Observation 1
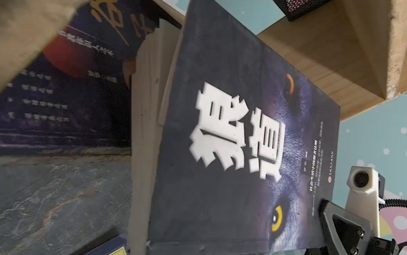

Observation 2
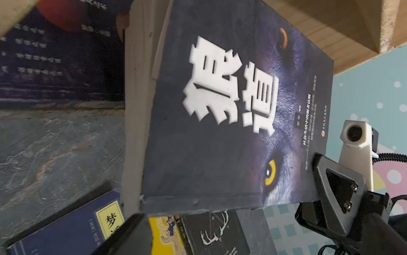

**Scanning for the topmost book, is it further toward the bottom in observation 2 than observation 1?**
No.

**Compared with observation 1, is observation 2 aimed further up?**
No.

